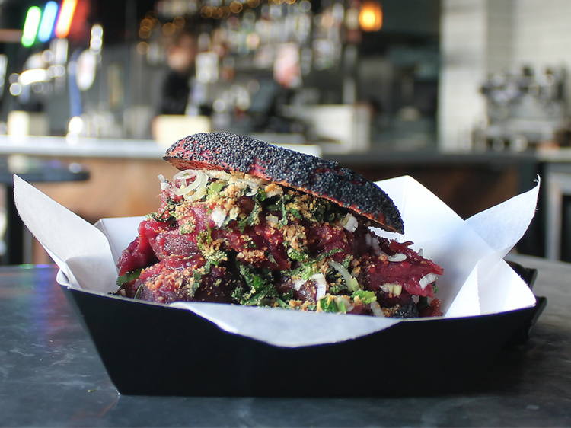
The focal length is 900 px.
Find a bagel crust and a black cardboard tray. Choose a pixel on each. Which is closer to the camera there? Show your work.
Bagel crust: pixel (286, 171), depth ≈ 35.9 cm
Black cardboard tray: pixel (286, 371), depth ≈ 31.3 cm
Compare the depths: 31.3 < 35.9
Closer: black cardboard tray
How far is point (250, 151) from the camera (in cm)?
36.9
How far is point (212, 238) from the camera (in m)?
0.377
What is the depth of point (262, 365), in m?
0.311
